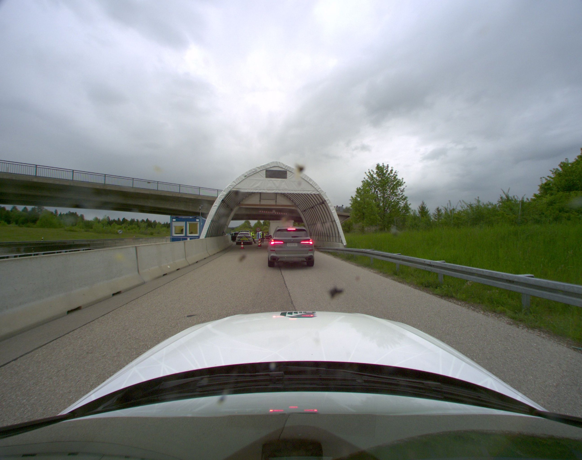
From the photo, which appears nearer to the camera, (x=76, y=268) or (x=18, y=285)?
(x=18, y=285)

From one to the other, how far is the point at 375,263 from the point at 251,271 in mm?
5381

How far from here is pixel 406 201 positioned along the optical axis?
102 feet

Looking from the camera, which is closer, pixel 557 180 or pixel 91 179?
pixel 557 180

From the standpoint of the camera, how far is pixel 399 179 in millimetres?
30936

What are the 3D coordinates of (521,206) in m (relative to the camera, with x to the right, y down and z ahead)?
(12.73, -1.22, 12.22)

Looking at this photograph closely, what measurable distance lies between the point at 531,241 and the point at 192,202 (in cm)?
3335

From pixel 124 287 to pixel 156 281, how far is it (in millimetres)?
1141

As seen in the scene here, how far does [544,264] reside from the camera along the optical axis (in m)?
5.67

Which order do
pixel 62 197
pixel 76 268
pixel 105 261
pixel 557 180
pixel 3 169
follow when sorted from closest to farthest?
pixel 76 268 → pixel 105 261 → pixel 557 180 → pixel 3 169 → pixel 62 197

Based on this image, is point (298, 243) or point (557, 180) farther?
point (557, 180)

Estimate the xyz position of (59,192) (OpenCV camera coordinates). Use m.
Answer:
(-25.44, -3.90, 23.49)

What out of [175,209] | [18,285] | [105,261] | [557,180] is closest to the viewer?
[18,285]

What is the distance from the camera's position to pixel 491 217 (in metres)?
13.8

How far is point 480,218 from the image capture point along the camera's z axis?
45.5 ft

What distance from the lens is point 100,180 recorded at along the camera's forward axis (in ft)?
79.0

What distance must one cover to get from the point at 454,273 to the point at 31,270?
844cm

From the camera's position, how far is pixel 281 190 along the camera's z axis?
53.3ft

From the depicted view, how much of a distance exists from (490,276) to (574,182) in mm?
15436

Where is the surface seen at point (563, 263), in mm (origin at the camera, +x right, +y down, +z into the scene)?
(6432, 825, 5218)

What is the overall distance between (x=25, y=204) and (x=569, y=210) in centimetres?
5175

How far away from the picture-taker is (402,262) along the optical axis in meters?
7.15

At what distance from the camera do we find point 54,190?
23.3m
